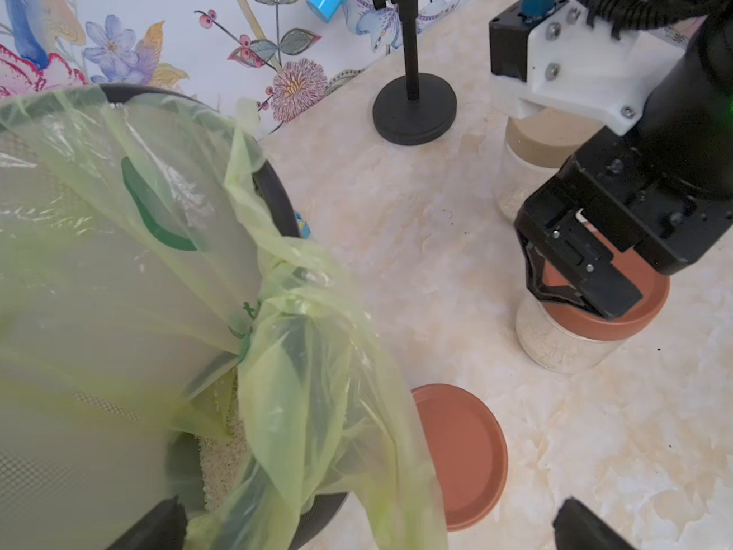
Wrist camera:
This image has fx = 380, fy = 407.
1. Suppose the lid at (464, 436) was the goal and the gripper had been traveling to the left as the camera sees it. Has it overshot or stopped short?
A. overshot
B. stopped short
A
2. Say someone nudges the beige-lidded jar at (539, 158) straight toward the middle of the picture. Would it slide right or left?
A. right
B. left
B
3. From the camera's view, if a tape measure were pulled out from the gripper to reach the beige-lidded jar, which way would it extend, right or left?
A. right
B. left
A
